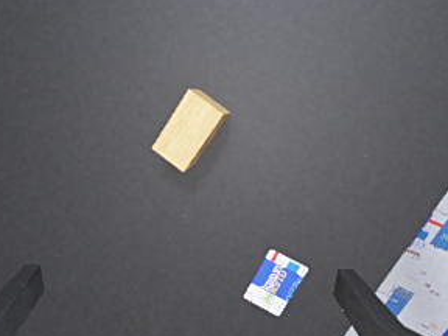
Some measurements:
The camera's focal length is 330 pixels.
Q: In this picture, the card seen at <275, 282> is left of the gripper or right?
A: right
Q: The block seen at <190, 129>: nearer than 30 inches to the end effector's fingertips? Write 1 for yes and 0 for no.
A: 1
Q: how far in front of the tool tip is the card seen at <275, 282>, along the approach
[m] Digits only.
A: 0.283
